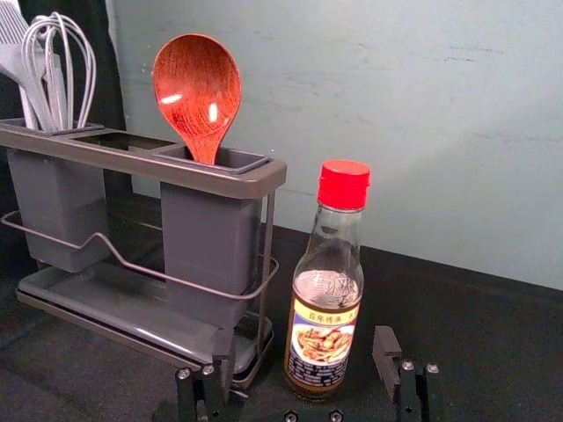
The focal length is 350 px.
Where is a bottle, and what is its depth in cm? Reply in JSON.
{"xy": [329, 274], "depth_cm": 21.5}
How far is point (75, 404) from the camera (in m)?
0.23
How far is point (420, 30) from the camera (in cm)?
63.0
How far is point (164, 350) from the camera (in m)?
0.27
